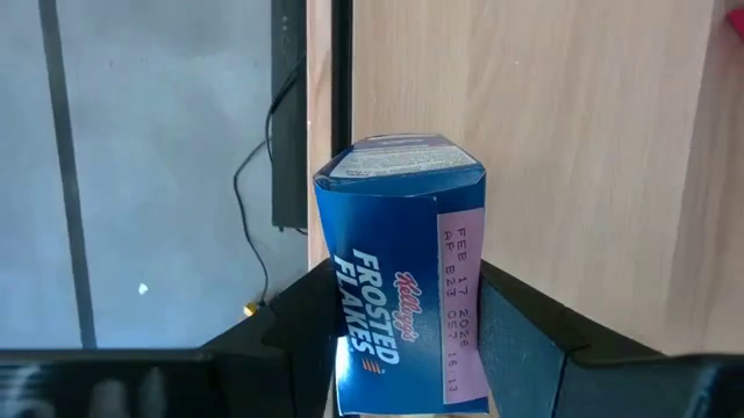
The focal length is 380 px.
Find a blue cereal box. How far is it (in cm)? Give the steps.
Position in the image: (401, 186)
Opposite edges: (336, 274), (478, 273)
Size in the image = √((478 - 336)² + (274 - 273)²) = 142 px
Actual size ≈ 3.4 cm
Depth = focal length · actual size / size in the image = 380 · 3.4 / 142 = 9.1 cm
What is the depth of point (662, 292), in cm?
22.3
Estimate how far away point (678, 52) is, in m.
0.201
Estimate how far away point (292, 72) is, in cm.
117.9
